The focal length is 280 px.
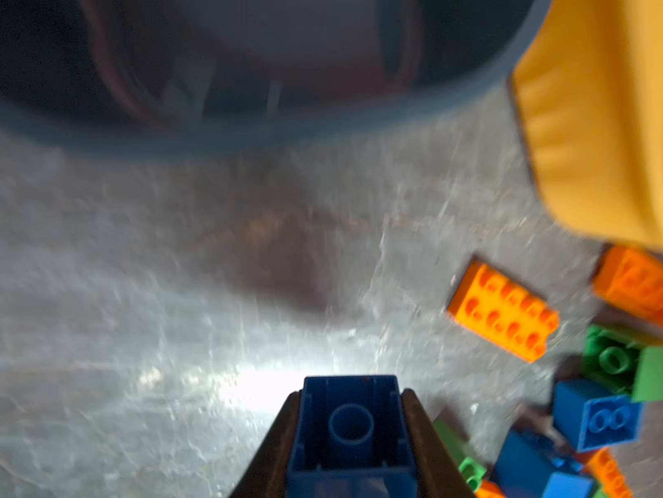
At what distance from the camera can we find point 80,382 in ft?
0.44

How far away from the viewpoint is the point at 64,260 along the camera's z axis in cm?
12.6

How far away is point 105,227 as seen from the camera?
12.6 centimetres

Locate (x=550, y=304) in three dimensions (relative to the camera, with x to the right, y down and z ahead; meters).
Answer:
(0.142, 0.033, 0.171)

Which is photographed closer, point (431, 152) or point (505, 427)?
point (431, 152)

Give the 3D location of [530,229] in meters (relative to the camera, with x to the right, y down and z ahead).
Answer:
(0.120, -0.011, 0.160)

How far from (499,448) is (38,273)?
26.6 cm

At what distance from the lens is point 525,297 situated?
0.510 ft

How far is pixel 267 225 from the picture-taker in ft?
0.45

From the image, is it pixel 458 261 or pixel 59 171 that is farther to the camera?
pixel 458 261

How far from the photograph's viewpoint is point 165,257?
13.1cm

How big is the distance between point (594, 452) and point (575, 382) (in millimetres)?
57

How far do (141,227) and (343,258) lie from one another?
3.59 inches

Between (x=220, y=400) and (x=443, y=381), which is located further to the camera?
(x=443, y=381)

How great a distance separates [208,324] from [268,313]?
1.10 inches

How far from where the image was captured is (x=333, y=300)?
0.480 feet

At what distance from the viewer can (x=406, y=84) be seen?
0.13 m

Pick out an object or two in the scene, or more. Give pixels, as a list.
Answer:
- small blue brick [352, 435]
